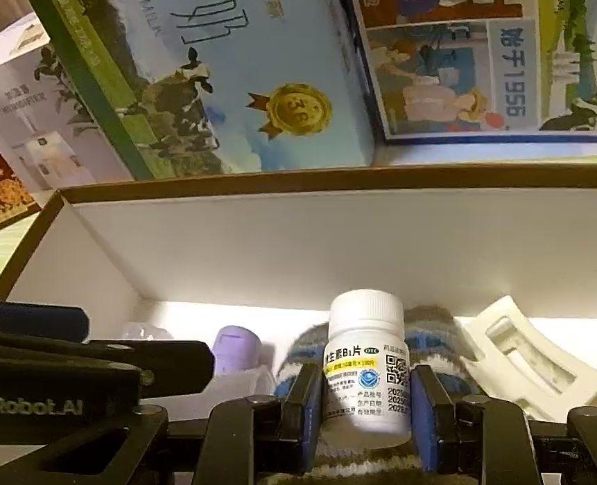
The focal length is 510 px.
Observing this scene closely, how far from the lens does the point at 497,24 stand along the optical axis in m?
0.311

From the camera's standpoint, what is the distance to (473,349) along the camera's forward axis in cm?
25.0

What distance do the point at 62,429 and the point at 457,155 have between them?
0.351 meters

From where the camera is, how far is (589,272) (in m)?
0.230

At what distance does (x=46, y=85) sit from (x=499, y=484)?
1.374 feet

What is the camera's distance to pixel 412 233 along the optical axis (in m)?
0.246

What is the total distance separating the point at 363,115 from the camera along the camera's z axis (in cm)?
37.8

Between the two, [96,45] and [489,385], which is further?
[96,45]

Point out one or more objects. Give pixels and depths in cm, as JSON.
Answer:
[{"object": "box", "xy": [367, 175], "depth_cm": 22.8}, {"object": "white pill bottle", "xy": [367, 362], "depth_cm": 13.5}]

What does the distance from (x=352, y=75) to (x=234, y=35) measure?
8.7 cm

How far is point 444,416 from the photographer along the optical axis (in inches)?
3.89

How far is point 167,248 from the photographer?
0.317 metres

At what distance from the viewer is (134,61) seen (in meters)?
0.346

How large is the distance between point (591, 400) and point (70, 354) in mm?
199

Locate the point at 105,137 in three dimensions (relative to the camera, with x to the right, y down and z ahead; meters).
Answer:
(-0.163, -0.087, 0.408)

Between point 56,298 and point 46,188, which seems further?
point 46,188

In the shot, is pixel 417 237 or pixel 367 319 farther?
pixel 417 237

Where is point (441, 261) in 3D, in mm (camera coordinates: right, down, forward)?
(72, 10, 255)
